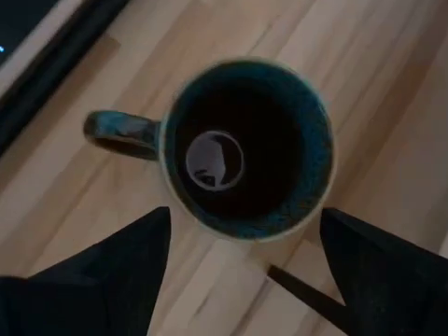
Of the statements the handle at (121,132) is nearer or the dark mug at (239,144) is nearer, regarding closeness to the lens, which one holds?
The handle is nearer
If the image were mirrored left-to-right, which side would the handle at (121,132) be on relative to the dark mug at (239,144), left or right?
Right
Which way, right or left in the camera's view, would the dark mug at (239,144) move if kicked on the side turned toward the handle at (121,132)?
Right
